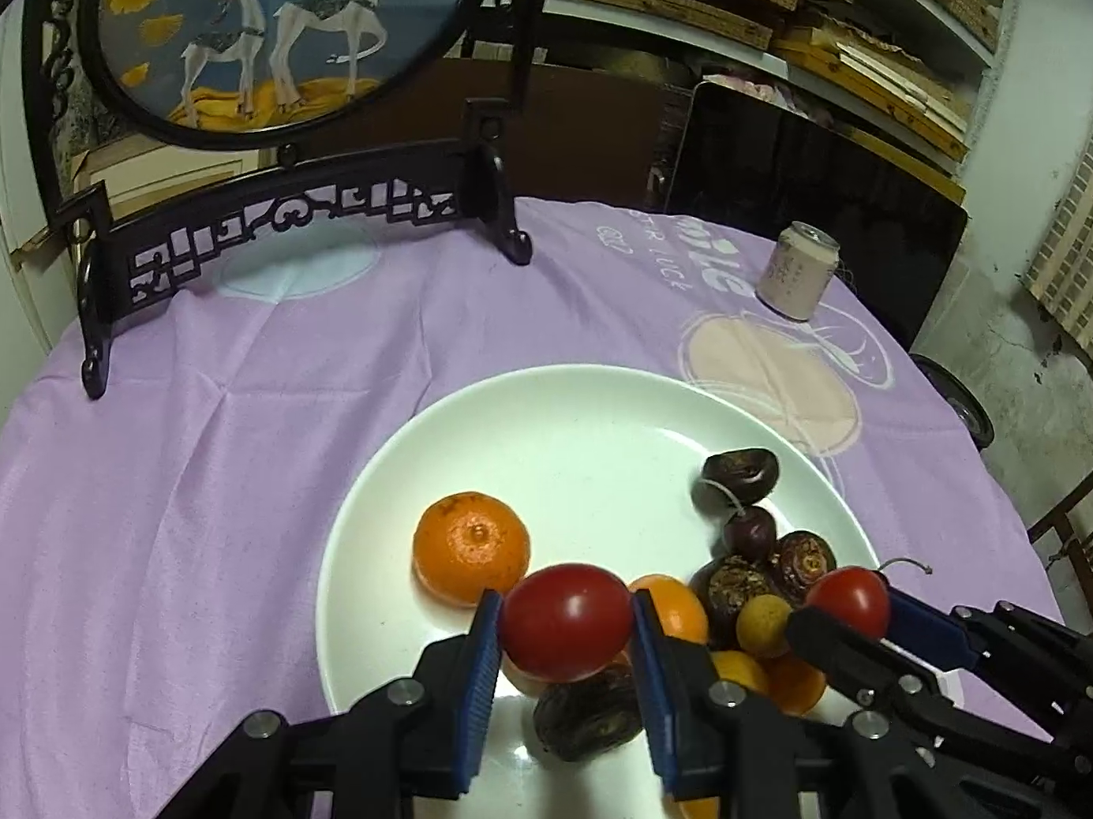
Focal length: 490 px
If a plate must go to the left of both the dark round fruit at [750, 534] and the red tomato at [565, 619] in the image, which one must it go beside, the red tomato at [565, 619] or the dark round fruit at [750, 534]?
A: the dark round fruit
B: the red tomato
B
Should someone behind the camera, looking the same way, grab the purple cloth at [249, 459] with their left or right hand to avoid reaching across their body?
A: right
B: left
B
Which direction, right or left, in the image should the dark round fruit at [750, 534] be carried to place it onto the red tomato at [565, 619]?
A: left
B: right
A
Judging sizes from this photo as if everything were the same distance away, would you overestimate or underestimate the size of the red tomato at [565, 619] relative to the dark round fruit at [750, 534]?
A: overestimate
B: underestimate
A
